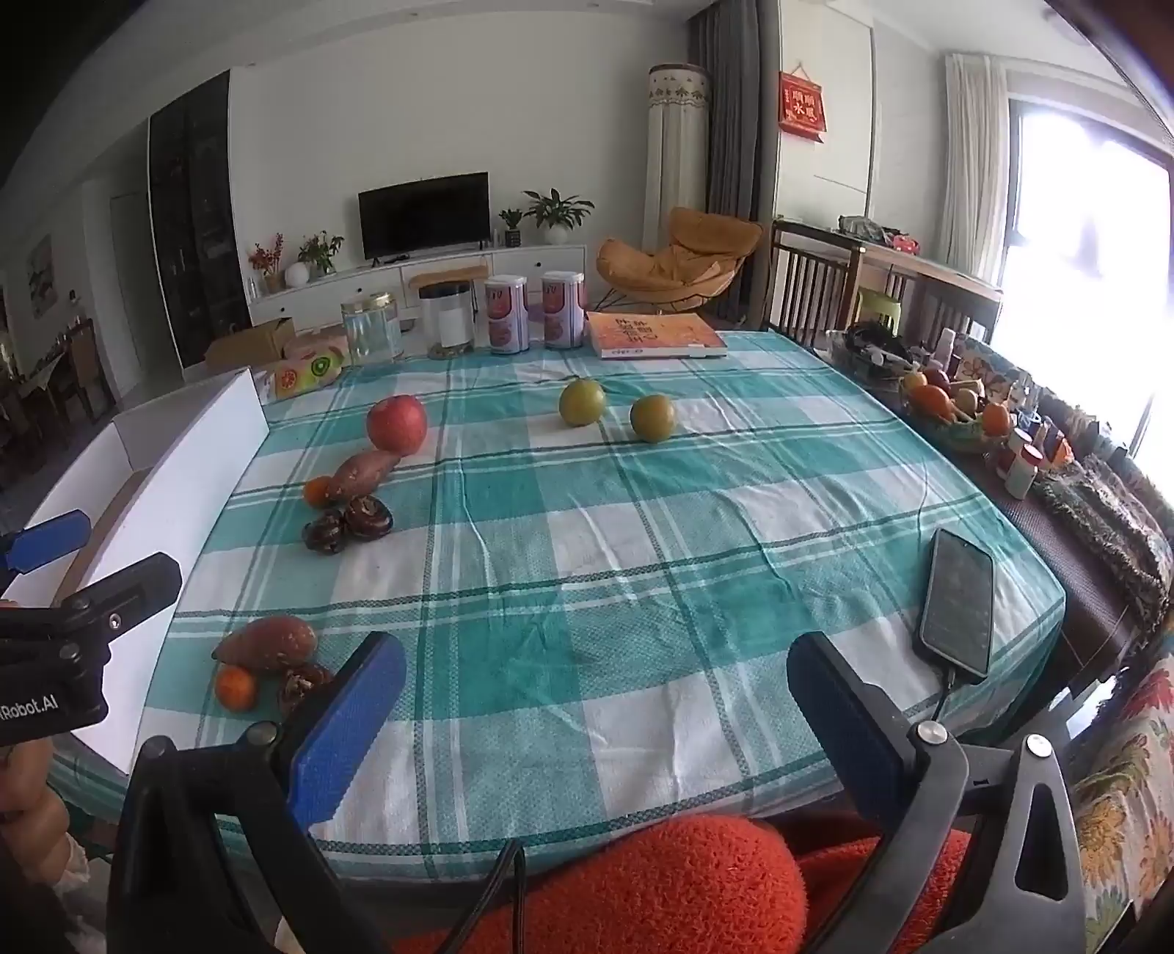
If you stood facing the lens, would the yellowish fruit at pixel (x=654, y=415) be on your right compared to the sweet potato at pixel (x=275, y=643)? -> no
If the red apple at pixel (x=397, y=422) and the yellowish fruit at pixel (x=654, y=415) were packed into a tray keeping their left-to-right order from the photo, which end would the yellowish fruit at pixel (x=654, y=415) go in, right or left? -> right
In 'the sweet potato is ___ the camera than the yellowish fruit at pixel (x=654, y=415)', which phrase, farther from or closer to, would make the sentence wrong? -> farther from
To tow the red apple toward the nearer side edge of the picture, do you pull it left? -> yes
